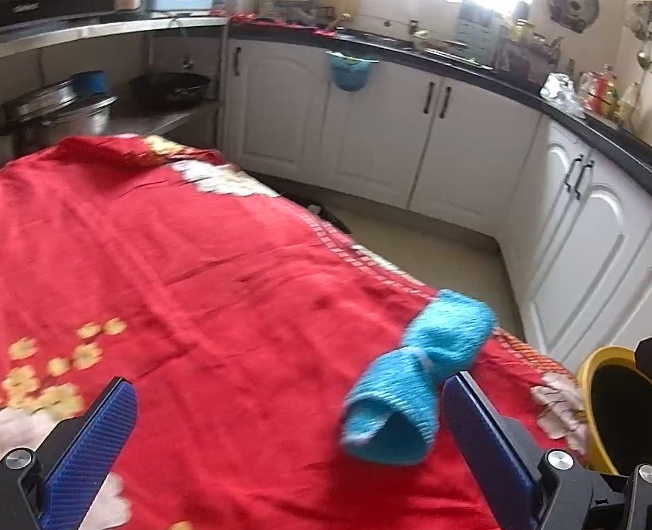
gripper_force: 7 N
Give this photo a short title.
Robot gripper in a kitchen
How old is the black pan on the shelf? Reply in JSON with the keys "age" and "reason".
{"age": null, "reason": "The photo can't show how old the pan is."}
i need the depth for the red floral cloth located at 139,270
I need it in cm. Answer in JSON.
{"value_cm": 29.3}
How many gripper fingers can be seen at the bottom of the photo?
Two
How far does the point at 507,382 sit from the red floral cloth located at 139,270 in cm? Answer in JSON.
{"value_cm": 33.1}
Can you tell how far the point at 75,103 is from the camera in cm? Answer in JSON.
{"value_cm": 75.6}
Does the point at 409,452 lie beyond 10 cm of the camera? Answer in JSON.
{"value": true}
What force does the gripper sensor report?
The gripper sensor reports a force of 7 N.
